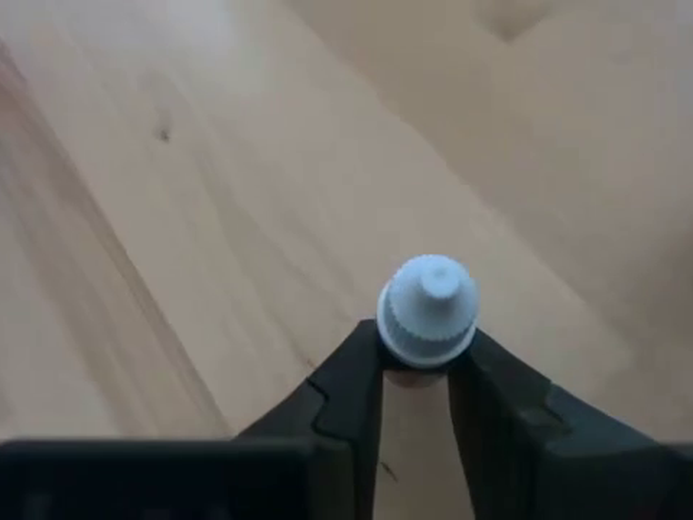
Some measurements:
Guess how far the surface at (677, 429) is from the lens. Give it in centimeters. A rough figure will do. Tell me briefly. 11 centimeters.
Determine whether the white-capped food coloring bottle at (423, 312) is positioned at a distance of less than 10 centimeters from the camera. Answer yes or no. Yes.
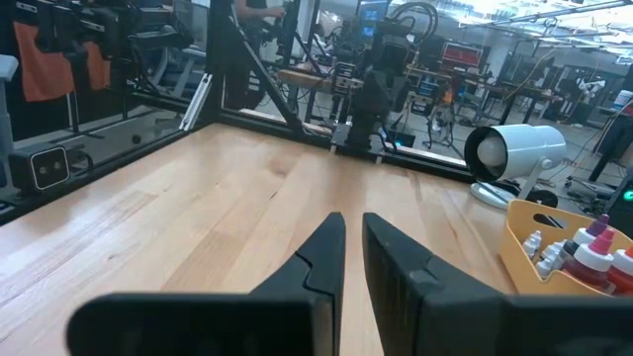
Guess how far the surface at (213, 146) is from the lens. Give it in centimeters. A rough figure will do. Tell me briefly. 63 centimeters.
Determine whether the surface at (84, 146) is positioned at a distance of less than 80 centimeters from the camera. Answer yes or no. Yes.
